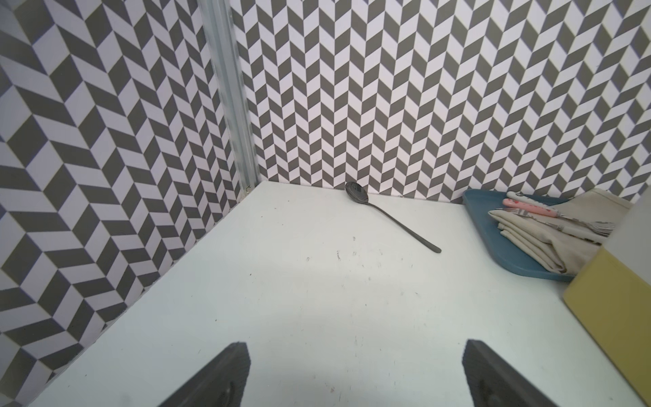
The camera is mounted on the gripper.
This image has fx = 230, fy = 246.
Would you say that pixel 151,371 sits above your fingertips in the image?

no

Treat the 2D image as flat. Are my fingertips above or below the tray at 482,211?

below

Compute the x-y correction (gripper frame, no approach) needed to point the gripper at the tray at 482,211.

239 millimetres to the right, then 81 millimetres down

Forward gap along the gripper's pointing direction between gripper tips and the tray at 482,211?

299 millimetres

